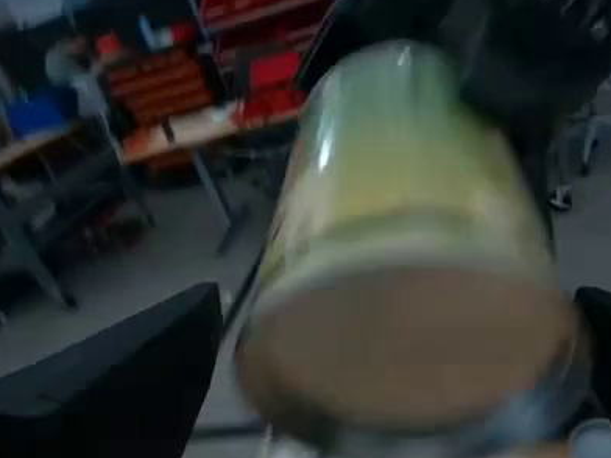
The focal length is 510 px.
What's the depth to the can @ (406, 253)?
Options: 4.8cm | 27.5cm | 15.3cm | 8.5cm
8.5cm
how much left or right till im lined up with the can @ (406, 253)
0.3cm left
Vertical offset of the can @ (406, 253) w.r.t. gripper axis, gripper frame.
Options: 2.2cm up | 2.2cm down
2.2cm up
